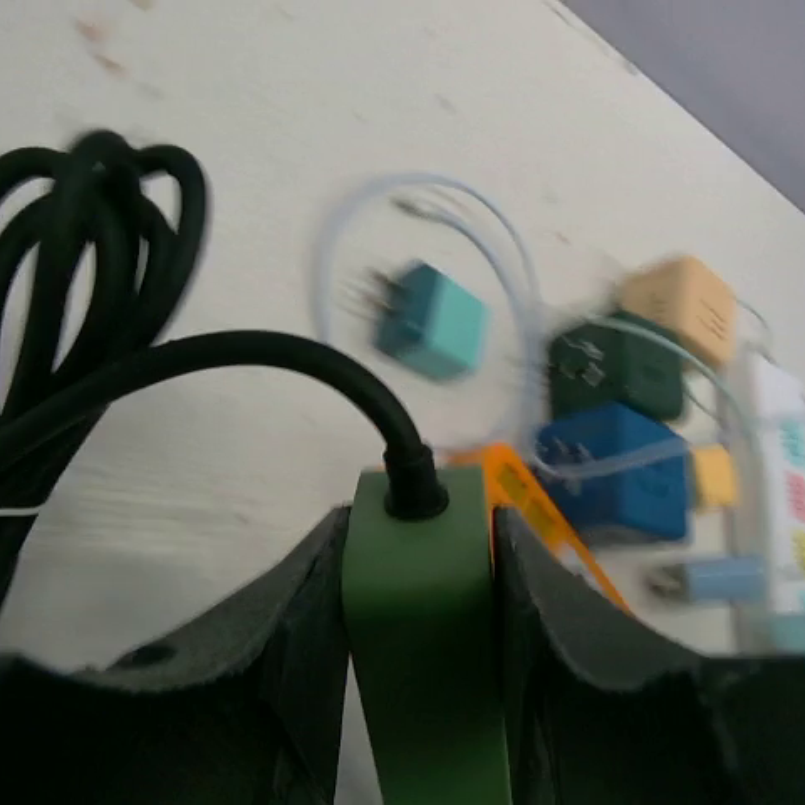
Q1. With the gripper opened to 2 cm, will the teal charger at [433, 322] fit between the fingers?
[A] Yes [B] No
A1. [B]

Q2. For this image, determine the depth of the tan cube at [680, 294].
[A] 18 cm [B] 176 cm [C] 39 cm [D] 83 cm
A2. [C]

Q3. How far does the camera sit from the dark green cube at [601, 364]?
[A] 34 cm [B] 74 cm
A3. [A]

Q4. Find the real distance, not the image one, between the teal charger at [433, 322] and the tan cube at [680, 294].
[A] 28 cm [B] 46 cm [C] 11 cm [D] 17 cm
A4. [D]

